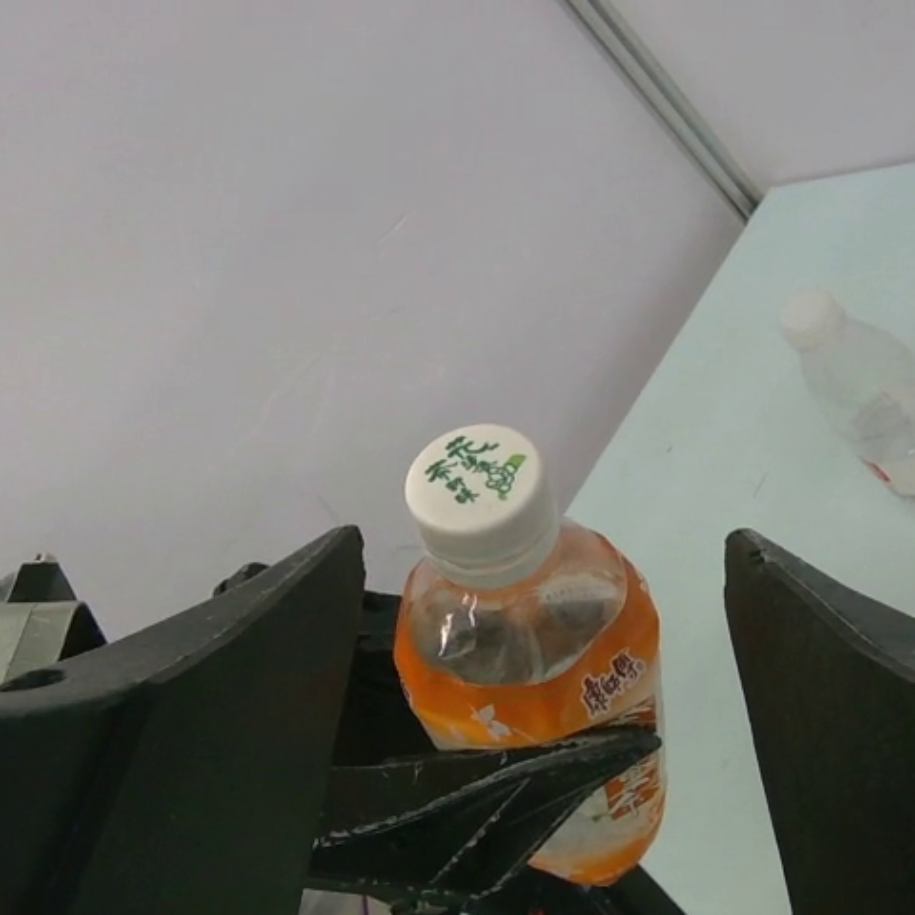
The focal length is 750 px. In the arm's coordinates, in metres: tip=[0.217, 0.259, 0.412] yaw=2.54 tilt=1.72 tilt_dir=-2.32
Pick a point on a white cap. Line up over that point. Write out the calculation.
White cap: pixel (477, 494)
Where the gripper would land: (541, 546)
Gap right in the picture ≈ -0.005 m
Gap up in the picture ≈ 0.010 m
Picture right, in the arm's axes = (cos(yaw), sin(yaw)) = (cos(2.54), sin(2.54)) = (-0.824, 0.566)
Picture up, in the arm's axes = (-sin(yaw), cos(yaw)) = (-0.566, -0.824)
Move = gap right × picture right + gap up × picture up = -0.005 × (-0.824, 0.566) + 0.010 × (-0.566, -0.824) = (-0.002, -0.011) m
New position = tip + move = (0.217, 0.259) + (-0.002, -0.011) = (0.215, 0.248) m
Distance to move = √((-0.002)² + (-0.011)²) = 0.011 m
Lined up already (within 0.02 m)? 0.011 < 0.02, so yes
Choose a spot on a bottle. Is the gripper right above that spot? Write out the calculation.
Bottle: pixel (879, 399)
Where the gripper would land: (541, 546)
Gap right in the picture ≈ 0.046 m
Gap up in the picture ≈ 0.251 m
Picture right, in the arm's axes = (cos(yaw), sin(yaw)) = (cos(2.54), sin(2.54)) = (-0.824, 0.566)
Picture up, in the arm's axes = (-sin(yaw), cos(yaw)) = (-0.566, -0.824)
Move = gap right × picture right + gap up × picture up = 0.046 × (-0.824, 0.566) + 0.251 × (-0.566, -0.824) = (-0.180, -0.181) m
New position = tip + move = (0.217, 0.259) + (-0.180, -0.181) = (0.037, 0.078) m
Distance to move = √((-0.180)² + (-0.181)²) = 0.255 m
Lined up (within 0.02 m)? 0.255 ≥ 0.02, so no
